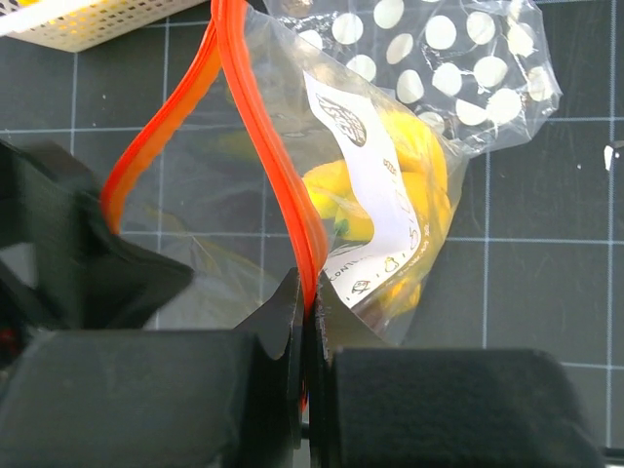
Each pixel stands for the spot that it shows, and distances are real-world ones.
The distance from the spot at pixel (513,154) to the spot at pixel (529,433) is 36.1cm.
The spot at pixel (541,219) lies at roughly 33.6cm from the camera.
In this image, the depth of the spot at pixel (165,98) is roughly 38.8cm.
The Euclidean distance from the spot at pixel (541,219) to the spot at pixel (549,236) measures 1.6cm.
